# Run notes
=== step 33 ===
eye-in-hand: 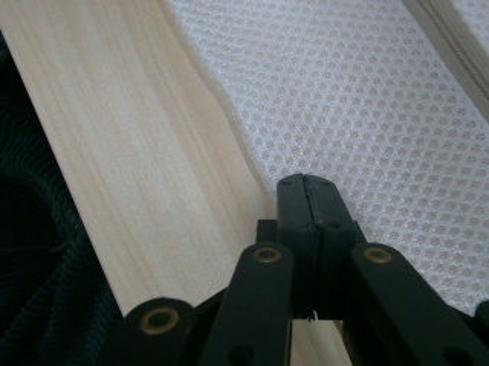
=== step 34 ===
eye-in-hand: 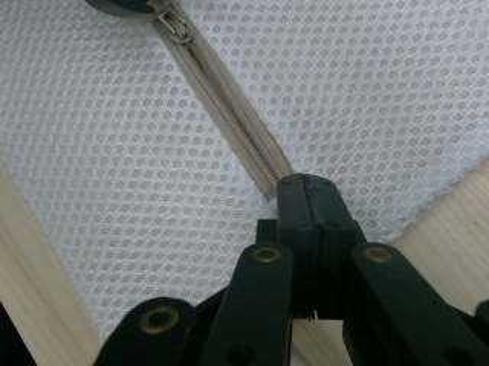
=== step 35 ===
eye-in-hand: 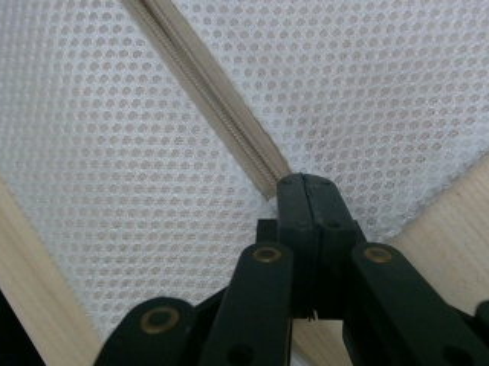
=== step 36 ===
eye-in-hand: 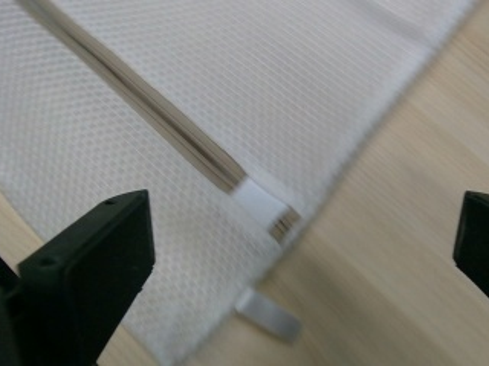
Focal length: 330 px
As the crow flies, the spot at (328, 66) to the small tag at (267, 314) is 0.124 meters.
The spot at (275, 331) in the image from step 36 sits 0.146 meters from the camera.
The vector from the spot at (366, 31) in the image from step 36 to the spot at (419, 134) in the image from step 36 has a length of 0.061 meters.
